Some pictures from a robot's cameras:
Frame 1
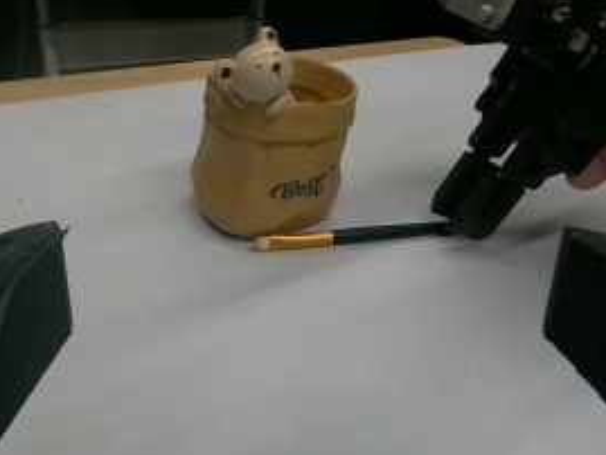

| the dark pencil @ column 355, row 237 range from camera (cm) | 27 |
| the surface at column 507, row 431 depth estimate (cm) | 19 |
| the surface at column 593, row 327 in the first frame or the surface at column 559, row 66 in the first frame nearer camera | surface at column 593, row 327 in the first frame |
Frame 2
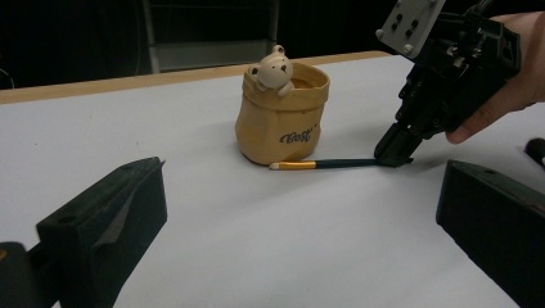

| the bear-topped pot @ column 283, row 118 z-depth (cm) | 23 |
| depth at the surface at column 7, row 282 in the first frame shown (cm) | 7 |
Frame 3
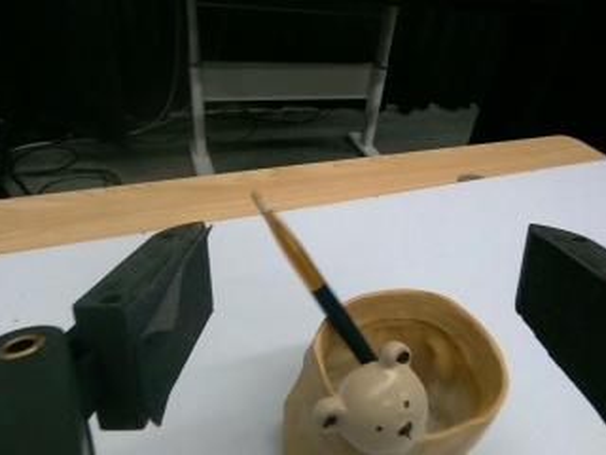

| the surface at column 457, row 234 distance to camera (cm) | 34 |
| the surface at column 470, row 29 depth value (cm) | 201 |
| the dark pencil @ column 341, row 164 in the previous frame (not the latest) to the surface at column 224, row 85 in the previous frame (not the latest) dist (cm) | 22 |
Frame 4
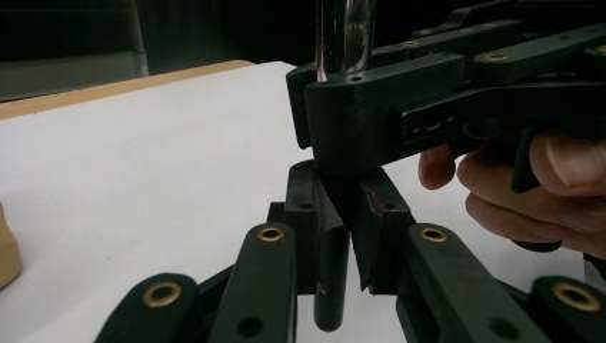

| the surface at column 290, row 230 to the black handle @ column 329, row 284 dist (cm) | 3 |
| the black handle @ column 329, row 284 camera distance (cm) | 10 |
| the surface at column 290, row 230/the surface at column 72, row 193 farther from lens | surface at column 72, row 193 |
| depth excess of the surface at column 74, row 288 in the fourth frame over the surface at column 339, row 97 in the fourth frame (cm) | 11 |
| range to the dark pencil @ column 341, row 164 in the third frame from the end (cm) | 27 |
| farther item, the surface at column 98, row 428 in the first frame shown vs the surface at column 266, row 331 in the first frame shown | surface at column 266, row 331 in the first frame shown |
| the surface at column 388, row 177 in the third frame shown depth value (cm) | 44 |
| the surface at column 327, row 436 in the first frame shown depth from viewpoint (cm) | 18 |
